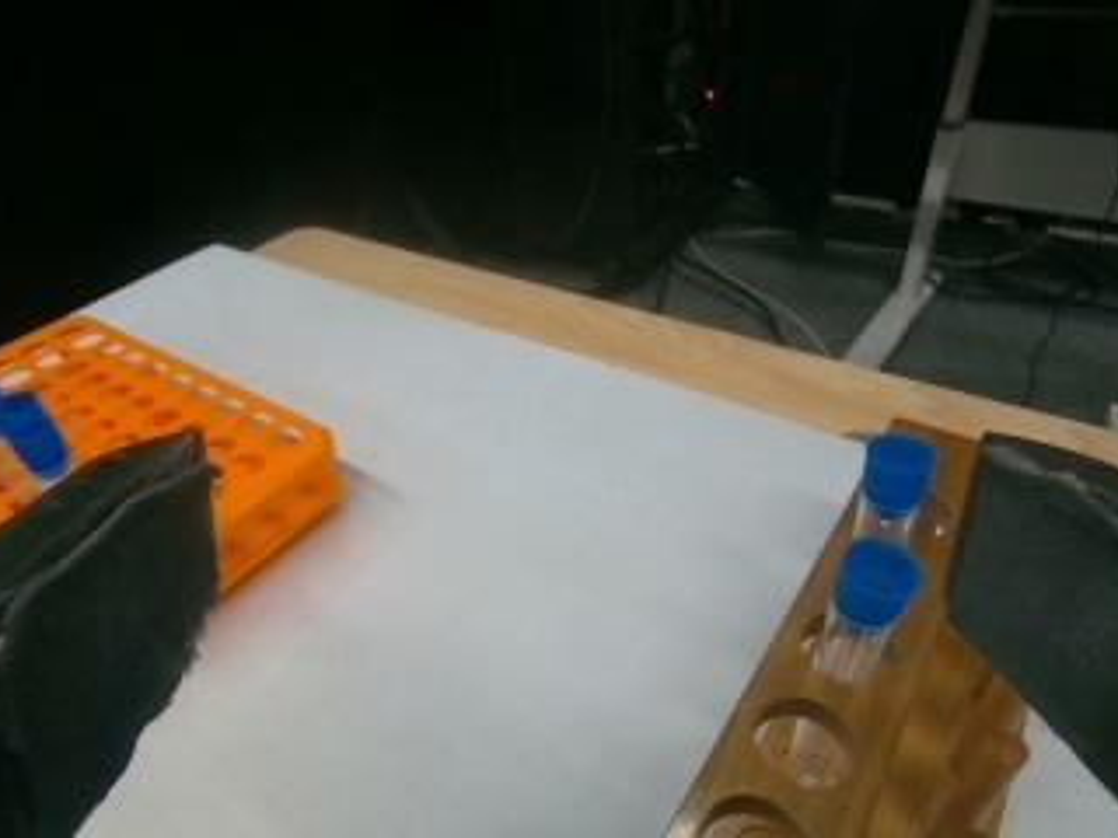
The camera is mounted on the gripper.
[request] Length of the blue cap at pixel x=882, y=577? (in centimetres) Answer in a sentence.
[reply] The estimate for the length of the blue cap at pixel x=882, y=577 is 1.9 centimetres.
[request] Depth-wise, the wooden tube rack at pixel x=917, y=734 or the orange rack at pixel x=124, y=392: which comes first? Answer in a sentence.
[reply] In the depth comparison of the wooden tube rack at pixel x=917, y=734 and the orange rack at pixel x=124, y=392, the closer one is the wooden tube rack.
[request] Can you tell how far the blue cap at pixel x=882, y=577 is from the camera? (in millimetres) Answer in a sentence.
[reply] In this image, the depth of the blue cap at pixel x=882, y=577 is roughly 165 millimetres.
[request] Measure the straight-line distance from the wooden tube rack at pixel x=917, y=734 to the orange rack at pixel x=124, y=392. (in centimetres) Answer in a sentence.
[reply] The distance separating the wooden tube rack at pixel x=917, y=734 and the orange rack at pixel x=124, y=392 is roughly 38.6 centimetres.
